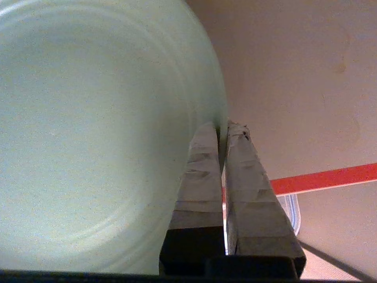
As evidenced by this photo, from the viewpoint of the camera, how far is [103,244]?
6.06 inches

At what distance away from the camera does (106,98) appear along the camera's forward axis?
0.509 ft

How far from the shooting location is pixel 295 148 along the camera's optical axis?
14.8 centimetres

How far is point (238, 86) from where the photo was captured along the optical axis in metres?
0.156

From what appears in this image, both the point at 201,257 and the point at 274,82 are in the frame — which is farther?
the point at 274,82

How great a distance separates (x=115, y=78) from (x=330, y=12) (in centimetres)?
14.6

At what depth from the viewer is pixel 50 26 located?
0.506 feet

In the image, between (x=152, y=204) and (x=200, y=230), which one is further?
(x=152, y=204)

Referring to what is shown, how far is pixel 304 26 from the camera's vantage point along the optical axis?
0.528 ft

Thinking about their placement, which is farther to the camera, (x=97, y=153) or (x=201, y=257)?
(x=97, y=153)

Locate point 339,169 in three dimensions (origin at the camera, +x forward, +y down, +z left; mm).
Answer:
(145, 16, -90)

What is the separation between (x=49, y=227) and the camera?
15.7 centimetres

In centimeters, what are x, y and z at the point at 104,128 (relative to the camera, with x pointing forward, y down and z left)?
(15.5, -0.8, 5.1)

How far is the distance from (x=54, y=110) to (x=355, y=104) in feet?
0.606

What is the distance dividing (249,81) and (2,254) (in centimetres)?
18.2

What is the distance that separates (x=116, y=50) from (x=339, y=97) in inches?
5.47

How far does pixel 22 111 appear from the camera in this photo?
0.519 feet

